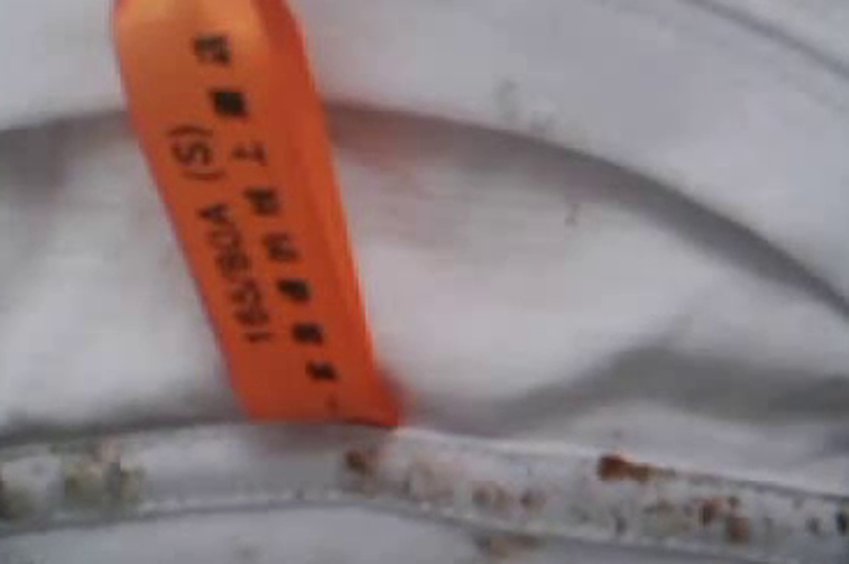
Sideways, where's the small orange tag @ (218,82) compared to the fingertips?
left 1.6 centimeters
